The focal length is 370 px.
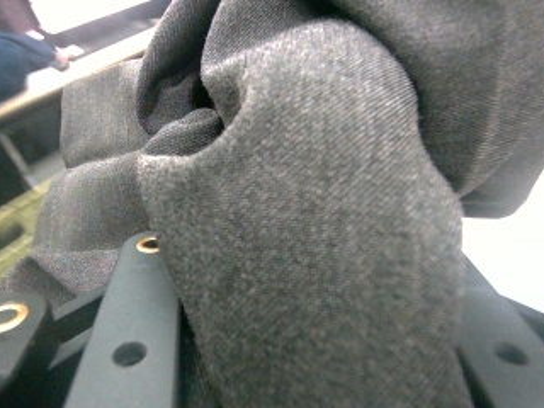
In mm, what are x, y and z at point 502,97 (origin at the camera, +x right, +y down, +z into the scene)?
(44, -20, 73)

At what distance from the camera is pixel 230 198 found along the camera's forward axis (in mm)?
66

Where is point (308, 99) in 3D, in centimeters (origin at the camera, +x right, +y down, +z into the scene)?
(0.6, -1.8, 6.5)

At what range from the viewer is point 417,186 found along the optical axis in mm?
64

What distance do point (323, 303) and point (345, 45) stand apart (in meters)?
0.047

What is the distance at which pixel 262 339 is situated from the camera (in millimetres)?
64

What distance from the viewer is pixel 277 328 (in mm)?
63

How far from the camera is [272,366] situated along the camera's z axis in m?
0.063

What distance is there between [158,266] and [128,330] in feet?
0.063

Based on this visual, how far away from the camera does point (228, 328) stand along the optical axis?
0.065 meters

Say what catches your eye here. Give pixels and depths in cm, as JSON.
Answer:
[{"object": "grey garment", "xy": [296, 213], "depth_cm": 6.4}]

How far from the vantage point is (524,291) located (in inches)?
14.28

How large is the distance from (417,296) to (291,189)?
27 mm

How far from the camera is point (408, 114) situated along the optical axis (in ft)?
0.224
